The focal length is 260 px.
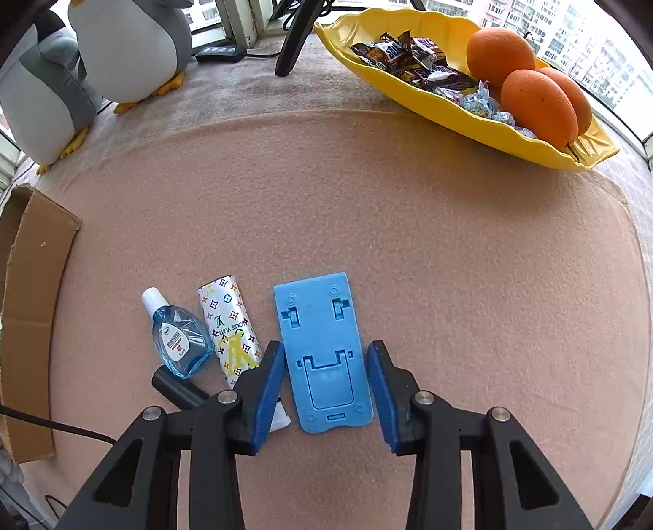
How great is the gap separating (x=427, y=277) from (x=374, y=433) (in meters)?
0.088

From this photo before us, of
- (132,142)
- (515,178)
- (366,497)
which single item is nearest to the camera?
(366,497)

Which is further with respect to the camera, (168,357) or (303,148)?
(303,148)

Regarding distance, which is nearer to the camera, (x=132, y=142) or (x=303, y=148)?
(x=303, y=148)

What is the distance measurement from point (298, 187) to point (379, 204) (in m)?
0.049

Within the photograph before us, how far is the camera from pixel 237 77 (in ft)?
0.647

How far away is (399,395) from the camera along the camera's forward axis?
78 millimetres

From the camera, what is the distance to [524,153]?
11.5cm

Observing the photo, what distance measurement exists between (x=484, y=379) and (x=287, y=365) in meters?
0.109

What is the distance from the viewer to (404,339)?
12.5cm

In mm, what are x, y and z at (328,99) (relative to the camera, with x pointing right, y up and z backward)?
(2, 133, -178)

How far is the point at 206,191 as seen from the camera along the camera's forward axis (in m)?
0.155

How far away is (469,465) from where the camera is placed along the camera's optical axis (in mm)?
101

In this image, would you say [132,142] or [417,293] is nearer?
[417,293]

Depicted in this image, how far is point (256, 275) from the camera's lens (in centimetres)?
13.7

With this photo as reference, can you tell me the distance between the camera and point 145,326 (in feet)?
0.428

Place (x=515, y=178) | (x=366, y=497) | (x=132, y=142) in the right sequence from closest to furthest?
(x=366, y=497) → (x=515, y=178) → (x=132, y=142)

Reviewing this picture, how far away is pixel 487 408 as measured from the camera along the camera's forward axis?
111 mm

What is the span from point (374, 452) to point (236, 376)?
0.082 metres

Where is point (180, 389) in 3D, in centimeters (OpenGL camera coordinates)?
(-7.5, -6.3, -10.7)

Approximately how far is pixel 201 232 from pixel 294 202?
0.060 m

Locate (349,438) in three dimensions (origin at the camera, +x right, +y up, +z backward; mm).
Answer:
(12, -88, -111)

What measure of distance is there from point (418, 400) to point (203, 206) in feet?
0.517
